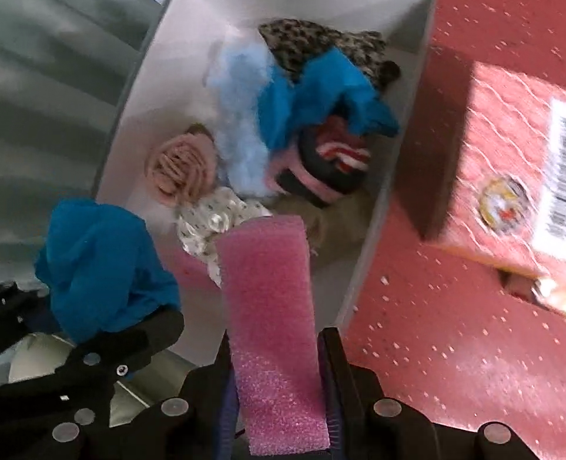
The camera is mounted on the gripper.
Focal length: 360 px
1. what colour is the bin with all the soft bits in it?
it's white.
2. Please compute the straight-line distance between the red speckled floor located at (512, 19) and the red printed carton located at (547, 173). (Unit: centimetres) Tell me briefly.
23.7 cm
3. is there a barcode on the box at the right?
yes, there is
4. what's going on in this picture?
a black gripper is holding a long pink fuzzy object over a white bin of small, colourful soft items, with a patterned box off to the side on a red speckled surface.
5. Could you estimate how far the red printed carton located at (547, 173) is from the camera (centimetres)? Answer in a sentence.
It's roughly 10.8 cm from the lens.
